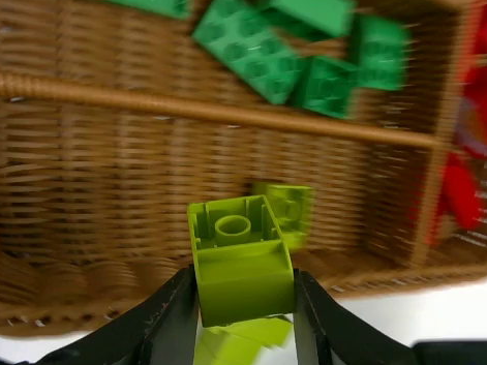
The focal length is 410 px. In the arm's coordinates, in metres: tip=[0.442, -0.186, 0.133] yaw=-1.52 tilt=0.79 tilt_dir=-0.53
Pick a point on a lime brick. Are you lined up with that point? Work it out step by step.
Lime brick: at (241, 260)
Where the gripper would land if lowered straight down: (246, 278)
Offset right in the image ≈ -0.006 m
Offset up in the image ≈ 0.011 m
Image right, in the arm's axes = (cos(yaw), sin(yaw)) = (cos(-1.52), sin(-1.52)) = (0.051, -0.999)
Image up, in the arm's axes = (-sin(yaw), cos(yaw)) = (0.999, 0.051)
Move = offset right × image right + offset up × image up = -0.006 × (0.051, -0.999) + 0.011 × (0.999, 0.051) = (0.011, 0.007) m
Target = tip + move = (0.442, -0.186) + (0.011, 0.007) = (0.453, -0.179) m
Distance to move = √(0.011² + 0.007²) = 0.013 m
Lined up (within 0.02 m)? 0.013 < 0.02, so yes
